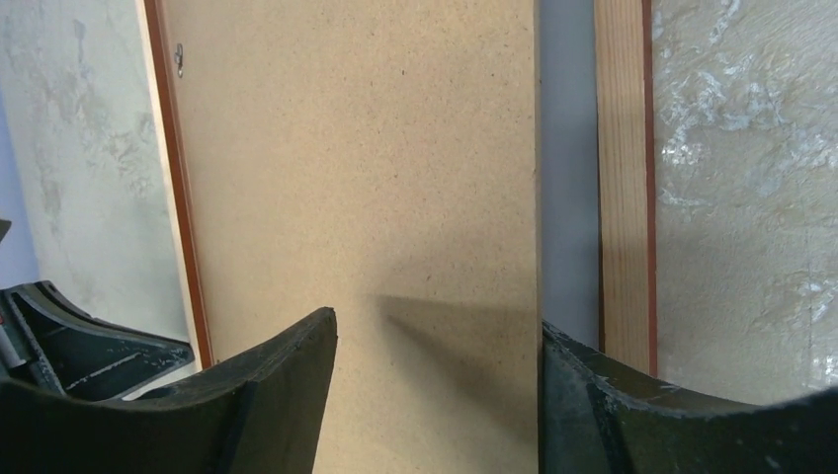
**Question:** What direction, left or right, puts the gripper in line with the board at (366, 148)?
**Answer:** left

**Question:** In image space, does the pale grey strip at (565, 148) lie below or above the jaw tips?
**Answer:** above

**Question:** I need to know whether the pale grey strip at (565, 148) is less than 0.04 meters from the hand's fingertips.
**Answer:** no

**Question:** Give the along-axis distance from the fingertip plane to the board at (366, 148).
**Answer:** 0.054 meters

